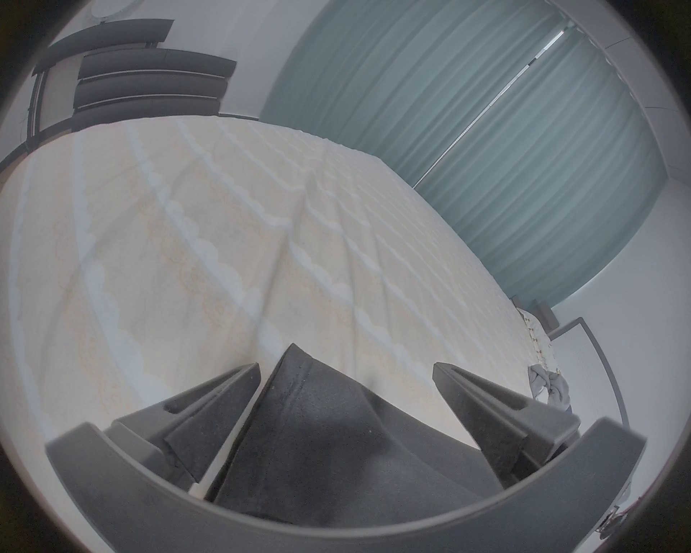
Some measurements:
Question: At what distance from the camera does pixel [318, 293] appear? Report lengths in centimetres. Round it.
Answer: 15

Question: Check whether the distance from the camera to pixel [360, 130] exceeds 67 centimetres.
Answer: yes

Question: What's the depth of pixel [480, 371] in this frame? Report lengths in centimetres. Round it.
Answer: 24

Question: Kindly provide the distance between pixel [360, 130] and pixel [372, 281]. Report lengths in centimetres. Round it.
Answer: 151

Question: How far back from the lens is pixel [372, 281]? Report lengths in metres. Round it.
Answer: 0.21

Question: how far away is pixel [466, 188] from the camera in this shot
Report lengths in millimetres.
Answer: 1117

